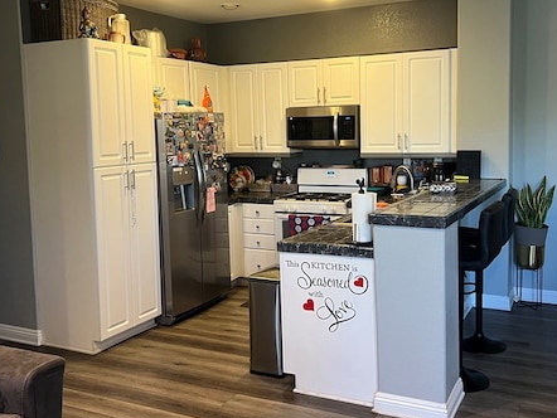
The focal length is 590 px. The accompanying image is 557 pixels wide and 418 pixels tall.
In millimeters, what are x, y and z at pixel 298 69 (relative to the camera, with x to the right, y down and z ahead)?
(186, -1326, 5568)

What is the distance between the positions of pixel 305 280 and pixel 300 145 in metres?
2.45

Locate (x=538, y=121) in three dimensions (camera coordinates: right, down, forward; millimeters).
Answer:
(2182, -735, 4885)

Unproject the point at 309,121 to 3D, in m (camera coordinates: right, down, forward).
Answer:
(0.29, -0.82, 5.50)

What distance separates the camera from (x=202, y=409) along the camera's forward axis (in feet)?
11.0

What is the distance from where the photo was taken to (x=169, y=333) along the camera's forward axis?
15.1 ft

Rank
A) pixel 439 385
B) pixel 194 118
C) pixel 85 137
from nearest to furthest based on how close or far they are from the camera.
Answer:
pixel 439 385, pixel 85 137, pixel 194 118

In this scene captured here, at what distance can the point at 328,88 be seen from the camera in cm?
543

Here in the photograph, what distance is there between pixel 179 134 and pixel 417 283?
2453mm

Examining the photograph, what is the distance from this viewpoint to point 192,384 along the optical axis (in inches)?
144

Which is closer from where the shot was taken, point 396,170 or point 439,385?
point 439,385

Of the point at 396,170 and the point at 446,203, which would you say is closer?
the point at 446,203

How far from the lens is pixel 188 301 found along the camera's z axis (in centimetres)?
489

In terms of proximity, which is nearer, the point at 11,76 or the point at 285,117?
the point at 11,76

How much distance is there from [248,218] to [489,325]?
234cm

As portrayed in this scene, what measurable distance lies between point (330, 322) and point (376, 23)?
121 inches

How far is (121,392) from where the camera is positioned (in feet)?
11.8

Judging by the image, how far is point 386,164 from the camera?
18.2 ft

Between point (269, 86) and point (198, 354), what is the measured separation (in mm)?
2744

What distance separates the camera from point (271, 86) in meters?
5.70

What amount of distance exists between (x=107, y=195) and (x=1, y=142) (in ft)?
2.97

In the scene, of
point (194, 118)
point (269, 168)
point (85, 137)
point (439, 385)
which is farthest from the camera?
point (269, 168)

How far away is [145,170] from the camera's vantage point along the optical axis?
14.6 ft
